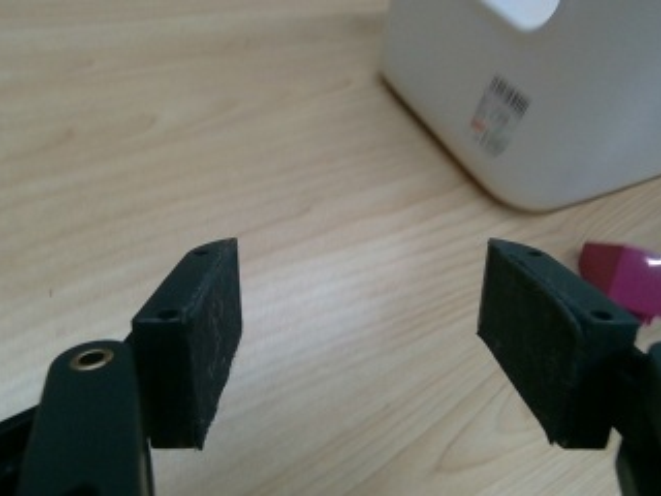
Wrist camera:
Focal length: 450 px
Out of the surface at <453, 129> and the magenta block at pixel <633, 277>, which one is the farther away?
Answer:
the surface at <453, 129>
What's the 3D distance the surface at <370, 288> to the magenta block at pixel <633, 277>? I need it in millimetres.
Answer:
121mm
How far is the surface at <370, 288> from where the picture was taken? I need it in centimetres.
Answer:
20.6cm
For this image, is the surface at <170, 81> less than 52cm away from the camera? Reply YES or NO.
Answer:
YES
